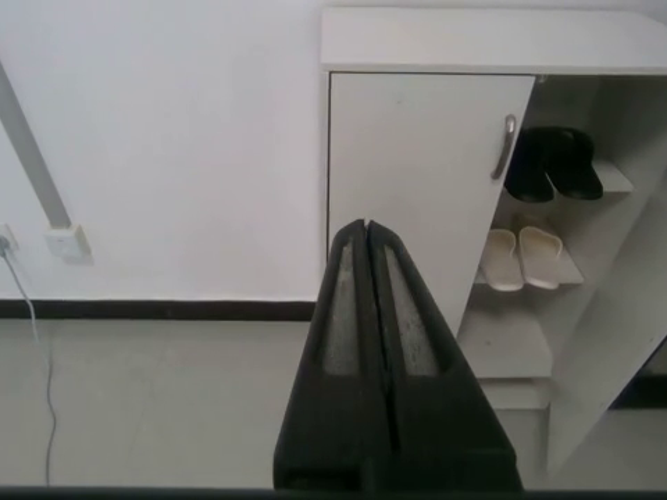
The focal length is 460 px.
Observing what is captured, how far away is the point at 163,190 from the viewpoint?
0.926m

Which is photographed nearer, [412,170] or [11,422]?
[412,170]

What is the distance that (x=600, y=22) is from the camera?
2.159ft

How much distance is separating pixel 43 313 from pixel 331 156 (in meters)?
0.997

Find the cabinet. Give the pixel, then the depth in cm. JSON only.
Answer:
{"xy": [427, 153], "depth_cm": 57.1}

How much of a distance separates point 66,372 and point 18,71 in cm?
67.4

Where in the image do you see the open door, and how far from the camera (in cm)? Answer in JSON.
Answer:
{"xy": [664, 278], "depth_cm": 66.7}

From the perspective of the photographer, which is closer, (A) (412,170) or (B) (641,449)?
(A) (412,170)

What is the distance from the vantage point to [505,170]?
1.966 ft

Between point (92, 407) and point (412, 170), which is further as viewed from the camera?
point (92, 407)

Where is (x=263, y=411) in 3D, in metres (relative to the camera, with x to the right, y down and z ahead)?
(-0.155, 0.359, 1.003)

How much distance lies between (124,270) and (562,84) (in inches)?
39.22

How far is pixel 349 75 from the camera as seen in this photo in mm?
498

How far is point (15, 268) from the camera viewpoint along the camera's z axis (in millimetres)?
1067

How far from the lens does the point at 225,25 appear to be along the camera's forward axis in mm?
726

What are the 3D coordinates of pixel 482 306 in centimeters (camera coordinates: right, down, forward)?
(34.8, 13.1, 105.9)

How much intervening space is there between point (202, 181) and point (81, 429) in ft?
1.963

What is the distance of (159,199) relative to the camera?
93.9 cm

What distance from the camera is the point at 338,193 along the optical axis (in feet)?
1.957
